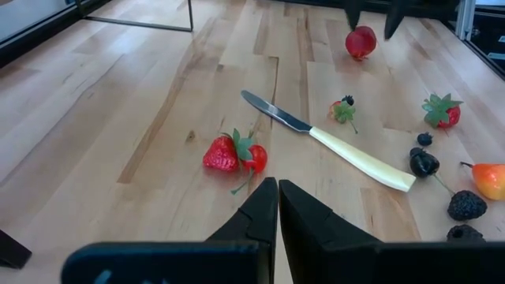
how much to nudge the hand left or right for the strawberry located at <443, 115>
Measure in centimeters.

Right: 21.1 cm.

Is the pale-handled knife located at <393, 177> to the gripper's left or to its right?

Right.

How far does the TCP still need to travel forward to reach the level of the strawberry located at <443, 115> in centimeters?

19.7 cm.

How far forward, along the gripper's axis, is the pale-handled knife located at <393, 177> from the tips of the jaws in centimeters?

11.3 cm.

